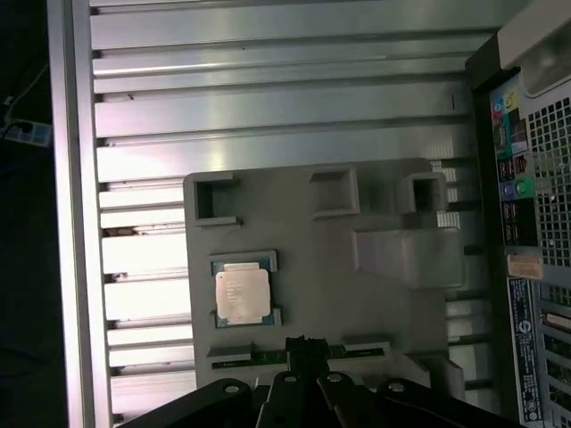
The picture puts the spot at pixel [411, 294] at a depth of 305 mm.
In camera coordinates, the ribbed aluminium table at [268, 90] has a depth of 315 mm.
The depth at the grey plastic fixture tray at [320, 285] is 302 mm.
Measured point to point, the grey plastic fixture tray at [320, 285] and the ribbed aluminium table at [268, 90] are 178 mm apart.
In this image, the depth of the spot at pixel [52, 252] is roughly 1085 mm.
